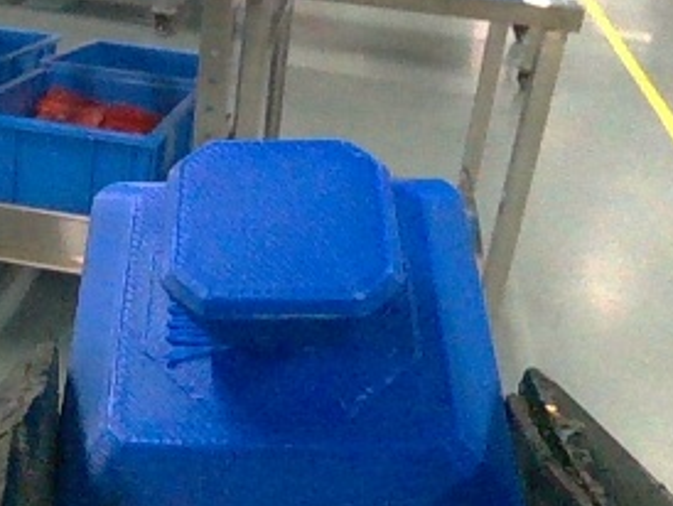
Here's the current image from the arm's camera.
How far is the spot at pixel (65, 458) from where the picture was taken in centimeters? 7.4 centimetres from the camera.
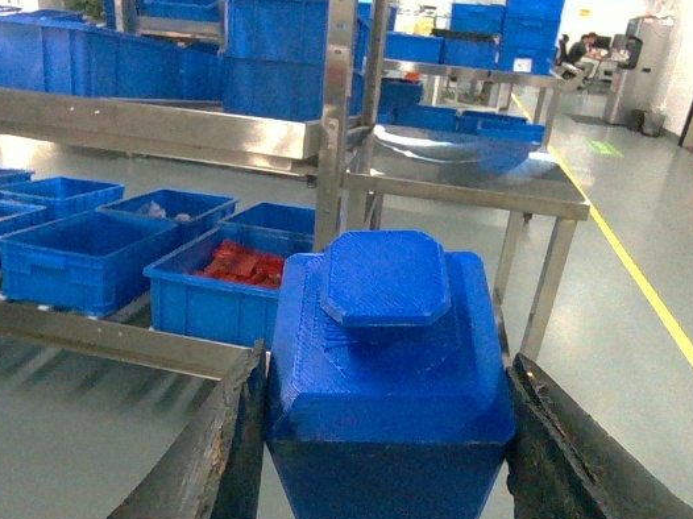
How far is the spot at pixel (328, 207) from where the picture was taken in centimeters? 120.4 centimetres from the camera.
